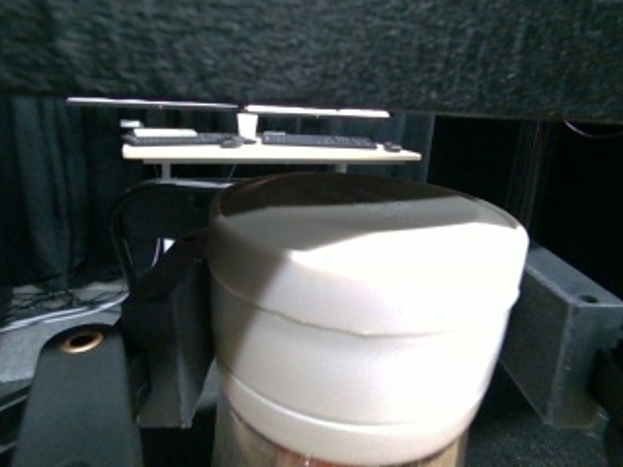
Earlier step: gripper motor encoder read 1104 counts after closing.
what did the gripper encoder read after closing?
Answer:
It read 1104 counts.
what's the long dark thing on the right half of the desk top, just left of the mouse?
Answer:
It's a black computer keyboard.
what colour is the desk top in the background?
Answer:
The desk top is white.
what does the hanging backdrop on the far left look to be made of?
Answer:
dark fabric
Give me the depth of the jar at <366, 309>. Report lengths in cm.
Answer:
6.0
